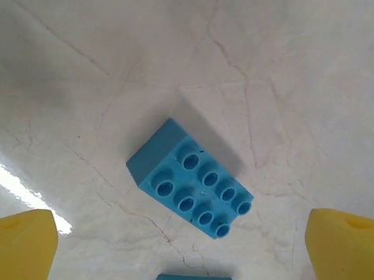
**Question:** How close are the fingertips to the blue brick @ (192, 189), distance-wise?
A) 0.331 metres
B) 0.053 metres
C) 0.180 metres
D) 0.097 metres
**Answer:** B

